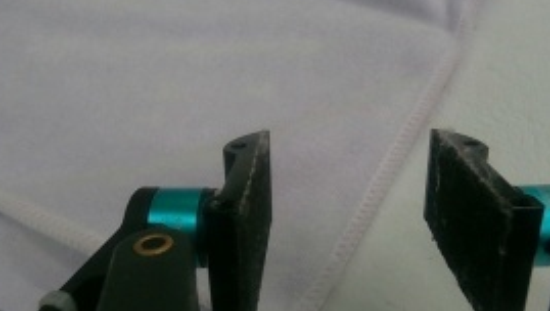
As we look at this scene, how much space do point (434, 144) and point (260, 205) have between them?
0.138 ft

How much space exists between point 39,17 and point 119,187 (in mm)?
135

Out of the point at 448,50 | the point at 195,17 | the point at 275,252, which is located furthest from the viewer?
the point at 195,17

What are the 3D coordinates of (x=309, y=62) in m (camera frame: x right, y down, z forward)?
(0.016, -0.043, 0.204)

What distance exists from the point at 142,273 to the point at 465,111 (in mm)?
153

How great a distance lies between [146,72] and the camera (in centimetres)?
21.1

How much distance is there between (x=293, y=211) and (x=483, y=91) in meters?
0.097

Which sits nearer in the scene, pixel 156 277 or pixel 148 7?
pixel 156 277

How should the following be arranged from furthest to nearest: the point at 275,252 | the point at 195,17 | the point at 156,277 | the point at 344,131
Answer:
the point at 195,17 > the point at 344,131 > the point at 275,252 > the point at 156,277

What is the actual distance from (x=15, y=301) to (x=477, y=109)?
181mm

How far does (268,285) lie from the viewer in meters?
0.144

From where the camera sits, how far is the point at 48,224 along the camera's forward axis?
163mm

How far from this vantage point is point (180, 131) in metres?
0.187

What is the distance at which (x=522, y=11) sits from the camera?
0.210 metres

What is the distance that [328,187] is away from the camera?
163 millimetres

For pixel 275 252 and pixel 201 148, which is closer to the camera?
pixel 275 252

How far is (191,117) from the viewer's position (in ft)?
0.627

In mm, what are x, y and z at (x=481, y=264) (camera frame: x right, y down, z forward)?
(38, 20, 79)

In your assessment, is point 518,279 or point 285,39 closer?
point 518,279

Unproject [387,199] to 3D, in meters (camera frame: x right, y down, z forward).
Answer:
(0.041, 0.016, 0.157)

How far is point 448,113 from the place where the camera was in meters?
0.177

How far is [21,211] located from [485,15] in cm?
22.0

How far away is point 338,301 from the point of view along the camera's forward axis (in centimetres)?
13.9
